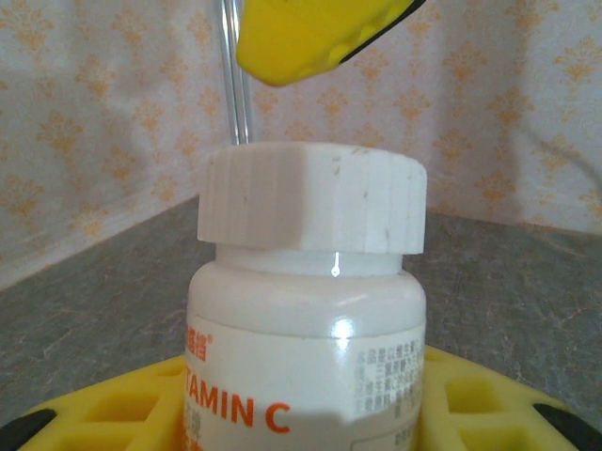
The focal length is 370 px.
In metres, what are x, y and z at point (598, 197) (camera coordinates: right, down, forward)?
(0.434, -0.041, 0.526)

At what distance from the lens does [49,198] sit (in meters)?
0.478

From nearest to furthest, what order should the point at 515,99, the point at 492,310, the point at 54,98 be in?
the point at 492,310, the point at 54,98, the point at 515,99

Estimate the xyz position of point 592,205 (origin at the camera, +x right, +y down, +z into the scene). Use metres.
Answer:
(0.431, -0.031, 0.533)

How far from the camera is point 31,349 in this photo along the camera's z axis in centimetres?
34.7

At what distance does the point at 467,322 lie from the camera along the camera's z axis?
1.171ft

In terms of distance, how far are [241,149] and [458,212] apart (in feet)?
2.117

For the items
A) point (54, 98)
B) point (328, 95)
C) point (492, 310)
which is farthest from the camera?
point (328, 95)

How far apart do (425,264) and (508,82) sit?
11.82 inches

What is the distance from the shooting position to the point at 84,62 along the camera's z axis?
487mm

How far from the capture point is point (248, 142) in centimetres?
77.2

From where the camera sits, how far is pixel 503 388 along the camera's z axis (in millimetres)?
62

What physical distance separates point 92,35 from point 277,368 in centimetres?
58.6

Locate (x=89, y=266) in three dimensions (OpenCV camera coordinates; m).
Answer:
(-0.271, 0.053, 0.482)

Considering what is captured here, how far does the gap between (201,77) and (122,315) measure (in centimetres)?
46.3

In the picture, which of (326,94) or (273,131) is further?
(273,131)

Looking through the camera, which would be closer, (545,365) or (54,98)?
(545,365)

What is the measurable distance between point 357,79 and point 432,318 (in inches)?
16.99

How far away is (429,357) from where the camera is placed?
0.074 m

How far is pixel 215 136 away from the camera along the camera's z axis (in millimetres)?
731

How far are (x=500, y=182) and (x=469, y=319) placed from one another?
313 mm

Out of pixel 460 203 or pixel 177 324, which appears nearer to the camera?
pixel 177 324

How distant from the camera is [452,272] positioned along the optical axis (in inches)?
17.15
